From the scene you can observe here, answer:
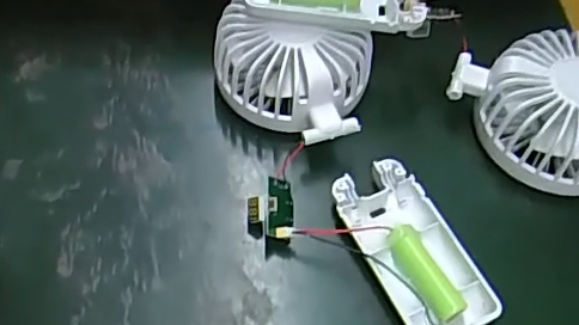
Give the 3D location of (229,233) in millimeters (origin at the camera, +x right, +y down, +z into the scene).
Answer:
(-31, 36, 340)

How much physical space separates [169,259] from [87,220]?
4.7 centimetres

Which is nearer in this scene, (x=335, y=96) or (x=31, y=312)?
(x=31, y=312)

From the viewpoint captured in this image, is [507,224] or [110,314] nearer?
[110,314]

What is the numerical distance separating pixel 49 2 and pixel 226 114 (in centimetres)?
14.3

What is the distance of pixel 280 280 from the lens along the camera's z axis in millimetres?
330

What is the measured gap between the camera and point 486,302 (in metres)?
0.318

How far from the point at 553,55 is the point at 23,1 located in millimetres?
318

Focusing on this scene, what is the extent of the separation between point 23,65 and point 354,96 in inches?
7.68

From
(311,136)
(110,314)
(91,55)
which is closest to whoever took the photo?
(110,314)

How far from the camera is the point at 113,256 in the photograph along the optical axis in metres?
0.329

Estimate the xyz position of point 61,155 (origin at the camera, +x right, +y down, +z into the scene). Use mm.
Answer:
(-123, -4, 357)

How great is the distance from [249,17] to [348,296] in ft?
0.503

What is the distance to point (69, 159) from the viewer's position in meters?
0.357

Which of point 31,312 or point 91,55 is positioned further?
point 91,55

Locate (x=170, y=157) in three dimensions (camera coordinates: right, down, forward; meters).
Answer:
(-0.065, -0.003, 0.362)

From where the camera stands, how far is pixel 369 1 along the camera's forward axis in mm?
361

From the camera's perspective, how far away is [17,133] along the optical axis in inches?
14.26

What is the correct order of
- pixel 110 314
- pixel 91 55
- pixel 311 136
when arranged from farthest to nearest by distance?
pixel 91 55 → pixel 311 136 → pixel 110 314

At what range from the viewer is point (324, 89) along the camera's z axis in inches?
13.81

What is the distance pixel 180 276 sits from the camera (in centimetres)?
32.7

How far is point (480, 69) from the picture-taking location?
37.4cm

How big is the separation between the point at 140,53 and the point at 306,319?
191 millimetres
